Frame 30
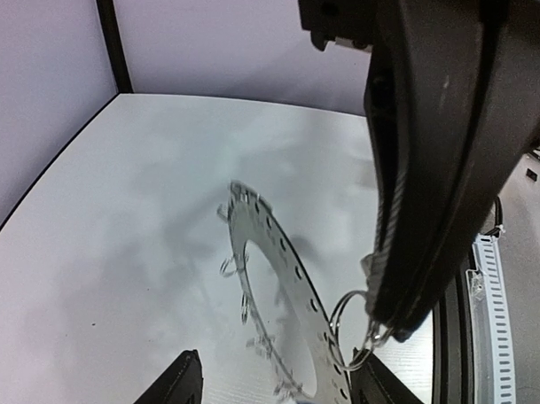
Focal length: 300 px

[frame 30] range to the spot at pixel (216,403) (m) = 0.264
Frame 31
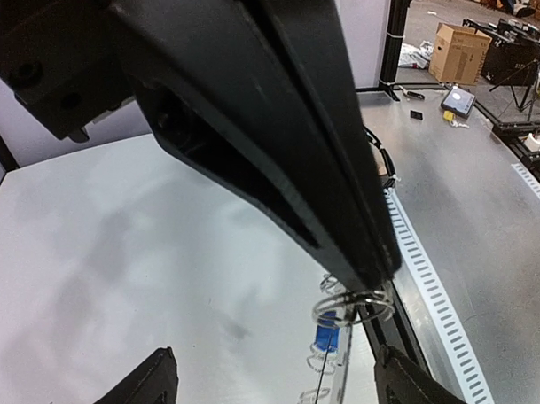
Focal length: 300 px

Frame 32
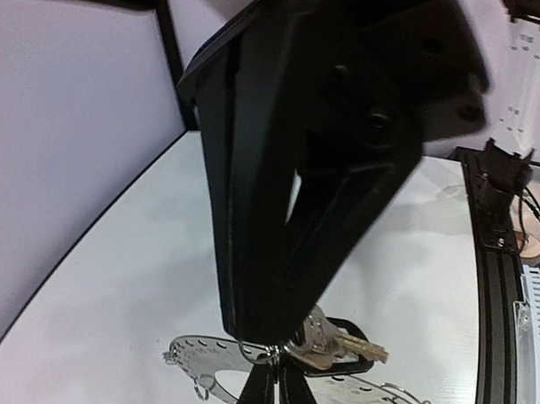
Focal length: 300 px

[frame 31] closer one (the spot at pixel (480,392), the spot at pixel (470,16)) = spot at pixel (480,392)
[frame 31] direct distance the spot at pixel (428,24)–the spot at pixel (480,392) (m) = 4.475
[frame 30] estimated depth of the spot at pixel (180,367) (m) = 0.078
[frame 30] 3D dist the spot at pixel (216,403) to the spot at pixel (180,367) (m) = 0.247
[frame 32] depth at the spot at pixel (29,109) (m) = 0.408
